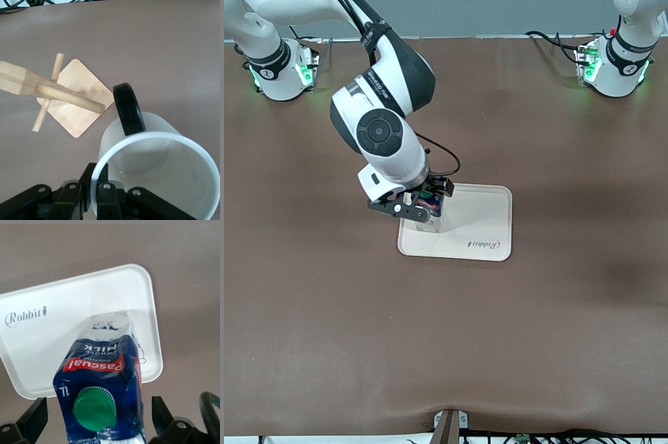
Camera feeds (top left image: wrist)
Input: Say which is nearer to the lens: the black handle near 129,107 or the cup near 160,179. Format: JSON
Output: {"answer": "black handle"}
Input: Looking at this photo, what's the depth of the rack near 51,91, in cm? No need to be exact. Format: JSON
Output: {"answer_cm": 20}
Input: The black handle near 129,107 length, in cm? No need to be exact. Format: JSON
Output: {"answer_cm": 4}
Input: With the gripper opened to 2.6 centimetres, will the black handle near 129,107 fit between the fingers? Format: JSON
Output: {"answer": true}
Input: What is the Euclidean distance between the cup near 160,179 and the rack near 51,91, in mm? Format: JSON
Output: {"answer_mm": 154}
